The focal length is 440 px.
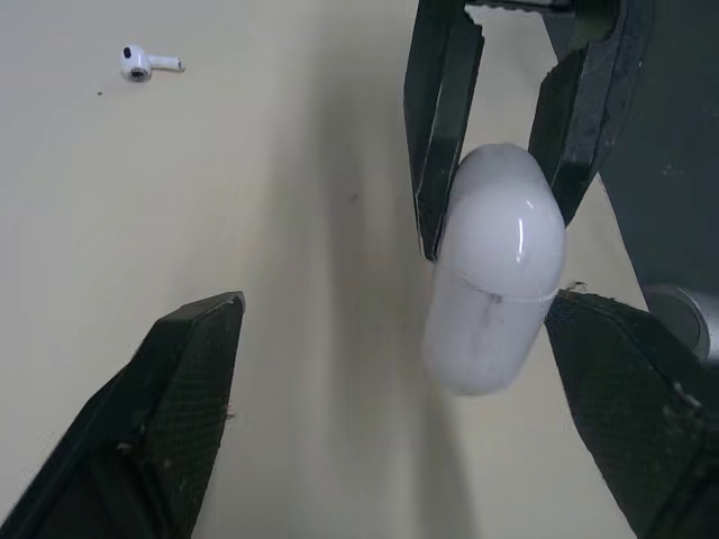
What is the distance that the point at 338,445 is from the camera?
0.139 m

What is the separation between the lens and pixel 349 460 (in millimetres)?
136

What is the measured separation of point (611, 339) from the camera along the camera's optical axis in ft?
0.237

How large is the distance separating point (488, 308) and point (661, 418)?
0.093 feet

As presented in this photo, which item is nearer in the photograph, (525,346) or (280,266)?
(525,346)

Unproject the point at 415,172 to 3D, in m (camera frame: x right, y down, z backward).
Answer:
(0.012, -0.020, -0.093)

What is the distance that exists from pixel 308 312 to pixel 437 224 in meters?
0.079

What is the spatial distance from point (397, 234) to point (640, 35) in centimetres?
11.1

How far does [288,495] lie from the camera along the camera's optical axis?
129mm

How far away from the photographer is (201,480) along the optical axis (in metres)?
0.073

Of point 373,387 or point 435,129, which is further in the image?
point 373,387

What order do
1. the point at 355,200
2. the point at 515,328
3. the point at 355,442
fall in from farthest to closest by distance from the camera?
1. the point at 355,200
2. the point at 355,442
3. the point at 515,328

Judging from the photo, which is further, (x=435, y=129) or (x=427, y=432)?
(x=427, y=432)

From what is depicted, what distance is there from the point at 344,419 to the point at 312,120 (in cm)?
14.3

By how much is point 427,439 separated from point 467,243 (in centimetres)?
9.2

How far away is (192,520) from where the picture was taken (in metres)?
0.069

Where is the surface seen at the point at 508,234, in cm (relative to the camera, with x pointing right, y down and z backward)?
(2.4, -0.6, -7.1)

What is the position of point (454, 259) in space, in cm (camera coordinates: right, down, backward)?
(1.6, -0.2, -7.4)

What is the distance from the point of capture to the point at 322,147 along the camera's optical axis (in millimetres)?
207

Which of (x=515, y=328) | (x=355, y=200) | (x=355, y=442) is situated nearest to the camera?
(x=515, y=328)

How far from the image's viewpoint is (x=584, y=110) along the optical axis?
0.087m

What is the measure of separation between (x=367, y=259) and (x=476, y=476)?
0.283ft

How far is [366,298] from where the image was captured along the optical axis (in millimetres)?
169
